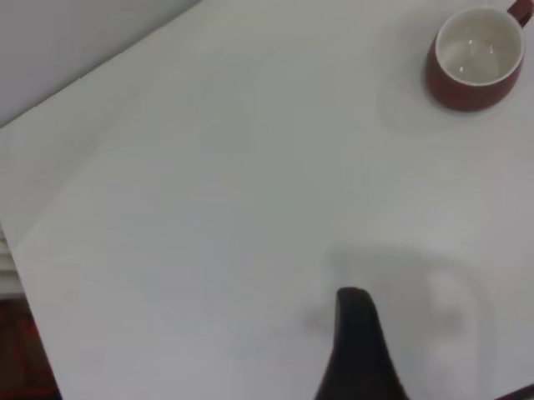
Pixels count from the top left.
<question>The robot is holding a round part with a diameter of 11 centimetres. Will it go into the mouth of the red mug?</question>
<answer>No</answer>
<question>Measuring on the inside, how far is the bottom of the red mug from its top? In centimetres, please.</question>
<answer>6 centimetres</answer>
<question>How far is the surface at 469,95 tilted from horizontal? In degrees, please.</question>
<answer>85°</answer>
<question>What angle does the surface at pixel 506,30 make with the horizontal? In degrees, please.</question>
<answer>77°</answer>
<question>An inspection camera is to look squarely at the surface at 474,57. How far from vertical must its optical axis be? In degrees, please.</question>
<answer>9°</answer>
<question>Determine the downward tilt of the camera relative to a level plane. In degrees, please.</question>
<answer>74°</answer>
